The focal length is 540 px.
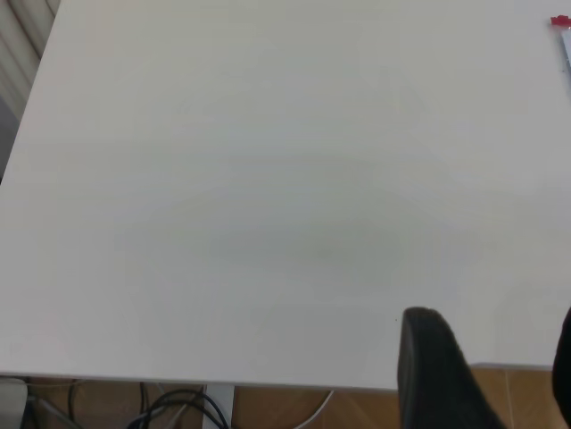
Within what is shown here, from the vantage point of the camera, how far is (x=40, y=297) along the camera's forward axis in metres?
0.48

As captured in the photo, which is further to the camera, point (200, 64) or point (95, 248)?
point (200, 64)

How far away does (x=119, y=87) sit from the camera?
1.920 feet

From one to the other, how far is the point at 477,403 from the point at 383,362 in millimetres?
383

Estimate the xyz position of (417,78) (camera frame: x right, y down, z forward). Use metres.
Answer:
(0.133, -0.151, 0.581)

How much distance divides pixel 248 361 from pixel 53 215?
9.21 inches

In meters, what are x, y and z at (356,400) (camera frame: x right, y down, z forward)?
(0.177, 0.493, 1.505)

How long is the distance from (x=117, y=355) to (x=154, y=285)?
66 millimetres

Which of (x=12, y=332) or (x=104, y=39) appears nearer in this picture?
(x=12, y=332)

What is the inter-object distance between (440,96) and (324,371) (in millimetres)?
307

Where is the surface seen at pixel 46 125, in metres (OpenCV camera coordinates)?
(-0.251, -0.098, 0.566)

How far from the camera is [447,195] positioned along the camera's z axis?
1.706 feet

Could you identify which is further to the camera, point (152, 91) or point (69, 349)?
point (152, 91)

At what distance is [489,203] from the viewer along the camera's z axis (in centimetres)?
51.6

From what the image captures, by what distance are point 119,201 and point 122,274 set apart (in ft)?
0.25

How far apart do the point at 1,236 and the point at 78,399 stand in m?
1.14

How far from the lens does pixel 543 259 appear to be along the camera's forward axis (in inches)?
19.30

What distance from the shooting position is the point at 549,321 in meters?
0.47

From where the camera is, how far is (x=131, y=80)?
1.931 ft

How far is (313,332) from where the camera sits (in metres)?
0.47

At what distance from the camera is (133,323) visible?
0.47 meters
